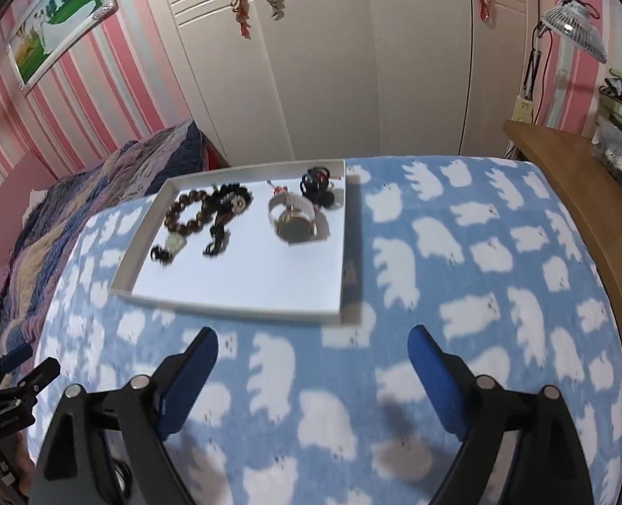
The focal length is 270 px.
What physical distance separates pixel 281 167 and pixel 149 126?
1831mm

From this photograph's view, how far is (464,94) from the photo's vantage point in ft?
2.769

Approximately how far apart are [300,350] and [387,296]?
4.42 inches

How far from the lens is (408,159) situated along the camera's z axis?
0.410m

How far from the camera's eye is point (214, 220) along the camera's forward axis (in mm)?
395

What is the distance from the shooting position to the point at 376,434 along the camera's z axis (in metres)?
0.200

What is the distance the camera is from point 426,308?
265 mm

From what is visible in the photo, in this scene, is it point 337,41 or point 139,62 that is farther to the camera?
point 139,62

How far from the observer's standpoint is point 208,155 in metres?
1.099

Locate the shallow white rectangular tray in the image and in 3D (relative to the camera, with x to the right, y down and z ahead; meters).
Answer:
[332, 311], at (0.021, 0.056, 0.246)

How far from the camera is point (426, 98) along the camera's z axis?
90.4cm

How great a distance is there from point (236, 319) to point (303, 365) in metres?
0.097

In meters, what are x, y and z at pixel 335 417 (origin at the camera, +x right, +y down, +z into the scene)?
(0.023, 0.158, 0.218)

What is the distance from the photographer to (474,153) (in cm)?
108.5

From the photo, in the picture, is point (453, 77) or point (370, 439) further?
point (453, 77)

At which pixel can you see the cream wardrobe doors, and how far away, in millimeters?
[354,67], 833 millimeters

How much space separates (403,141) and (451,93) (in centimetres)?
33.4

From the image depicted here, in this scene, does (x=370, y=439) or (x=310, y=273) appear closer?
(x=370, y=439)

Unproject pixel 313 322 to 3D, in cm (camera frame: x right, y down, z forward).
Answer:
(0.3, 7.5, 27.7)
